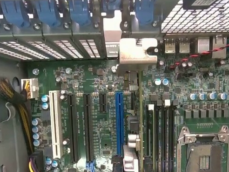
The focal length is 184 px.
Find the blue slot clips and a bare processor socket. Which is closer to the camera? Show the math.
Blue slot clips: pixel (46, 11), depth ~ 11.1 cm
Bare processor socket: pixel (203, 155), depth ~ 24.9 cm
Comparison: 11.1 < 24.9
Answer: blue slot clips
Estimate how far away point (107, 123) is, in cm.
24.2
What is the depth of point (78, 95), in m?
0.237
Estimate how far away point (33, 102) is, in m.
0.235
